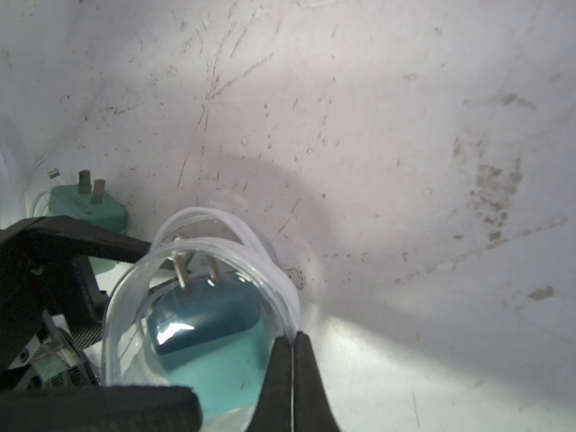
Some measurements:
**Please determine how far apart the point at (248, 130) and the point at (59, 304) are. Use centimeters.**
~12.6 centimeters

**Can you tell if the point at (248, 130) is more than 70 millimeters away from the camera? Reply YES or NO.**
YES

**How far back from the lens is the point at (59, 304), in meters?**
~0.123 meters

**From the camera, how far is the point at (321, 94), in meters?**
~0.101 meters

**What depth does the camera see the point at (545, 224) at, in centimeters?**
~7.7 centimeters

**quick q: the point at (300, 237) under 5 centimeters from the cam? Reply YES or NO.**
NO

